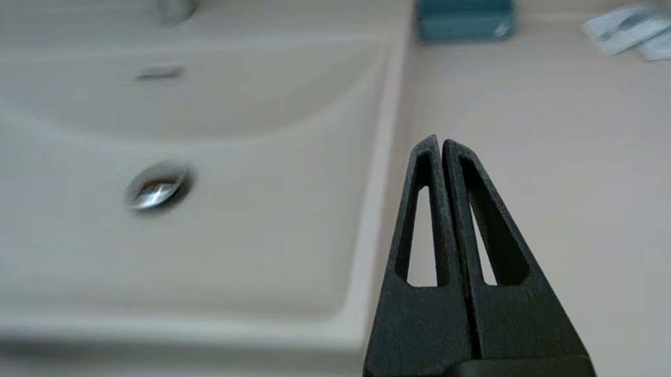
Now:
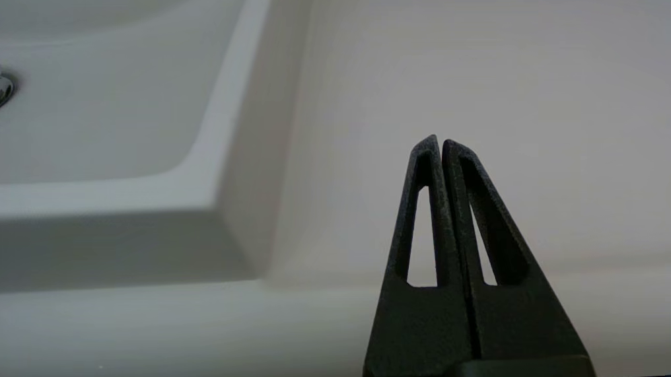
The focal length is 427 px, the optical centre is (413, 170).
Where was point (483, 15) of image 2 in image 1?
[547, 150]
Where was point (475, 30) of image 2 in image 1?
[539, 166]
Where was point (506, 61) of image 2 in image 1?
[563, 198]
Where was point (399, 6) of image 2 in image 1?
[477, 138]
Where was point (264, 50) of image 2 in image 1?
[384, 213]
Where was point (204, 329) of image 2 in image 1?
out of view
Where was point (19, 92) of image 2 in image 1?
[194, 191]
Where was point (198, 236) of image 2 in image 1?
[346, 360]
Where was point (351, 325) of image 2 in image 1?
out of view
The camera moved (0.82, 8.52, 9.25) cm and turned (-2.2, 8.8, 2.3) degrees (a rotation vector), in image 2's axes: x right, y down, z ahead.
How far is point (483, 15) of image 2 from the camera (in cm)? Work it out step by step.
Same point in image 1: (547, 150)
Lens distortion: small
With the camera's turn undone = (547, 150) rotated by (2.2, -8.8, -2.3) degrees = (477, 131)
Parallax in y = 131 - 15 = 116 px
Pixels from centre = 131 - 170 = -39 px
Depth = (focal length * move down - pixels from centre * move ahead) / parallax = (427 * 8.52 - (-39) * 9.25) / 116 = (3638.04 - (-360.75)) / 116 = 3998.79 / 116 = 34.5 cm
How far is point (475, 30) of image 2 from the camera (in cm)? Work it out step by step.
Same point in image 1: (539, 166)
Lens distortion: small
With the camera's turn undone = (539, 166) rotated by (2.2, -8.8, -2.3) degrees = (470, 146)
Parallax in y = 146 - 30 = 116 px
Pixels from centre = 146 - 170 = -24 px
Depth = (focal length * move down - pixels from centre * move ahead) / parallax = (427 * 8.52 - (-24) * 9.25) / 116 = (3638.04 - (-222)) / 116 = 3860.04 / 116 = 33.3 cm
